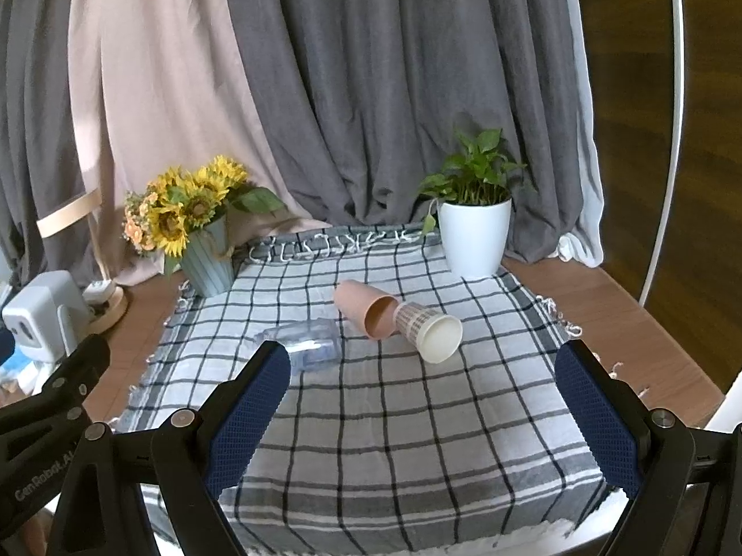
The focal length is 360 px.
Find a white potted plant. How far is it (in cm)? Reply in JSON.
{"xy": [469, 191], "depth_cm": 62.8}
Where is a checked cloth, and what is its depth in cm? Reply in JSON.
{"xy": [386, 451], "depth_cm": 35.5}
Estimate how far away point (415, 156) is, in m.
0.717
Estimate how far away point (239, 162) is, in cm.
67.2
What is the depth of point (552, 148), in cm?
61.5
